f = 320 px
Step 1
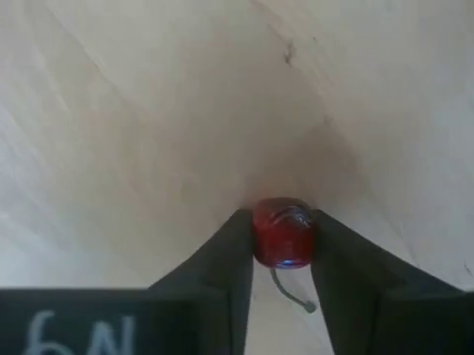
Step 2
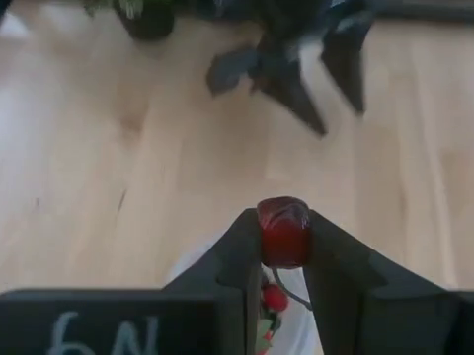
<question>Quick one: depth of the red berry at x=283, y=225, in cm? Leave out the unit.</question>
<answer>9.4</answer>
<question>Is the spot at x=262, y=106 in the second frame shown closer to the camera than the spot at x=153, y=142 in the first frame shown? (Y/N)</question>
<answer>N.</answer>
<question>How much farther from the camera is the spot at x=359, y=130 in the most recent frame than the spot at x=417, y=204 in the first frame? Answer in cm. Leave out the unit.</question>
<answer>25.1</answer>
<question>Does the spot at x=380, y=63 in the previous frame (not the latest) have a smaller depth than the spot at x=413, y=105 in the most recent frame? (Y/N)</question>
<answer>Y.</answer>
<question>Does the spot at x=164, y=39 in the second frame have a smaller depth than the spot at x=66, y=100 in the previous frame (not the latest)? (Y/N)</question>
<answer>N.</answer>
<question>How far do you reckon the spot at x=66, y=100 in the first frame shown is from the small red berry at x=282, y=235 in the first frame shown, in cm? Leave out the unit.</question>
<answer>7.2</answer>
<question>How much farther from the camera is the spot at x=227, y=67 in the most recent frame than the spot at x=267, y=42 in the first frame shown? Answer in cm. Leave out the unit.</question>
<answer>16.8</answer>
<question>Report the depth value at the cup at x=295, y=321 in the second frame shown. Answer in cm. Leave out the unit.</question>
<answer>27.8</answer>
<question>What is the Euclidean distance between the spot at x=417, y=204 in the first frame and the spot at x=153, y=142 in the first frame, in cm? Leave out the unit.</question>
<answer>8.7</answer>
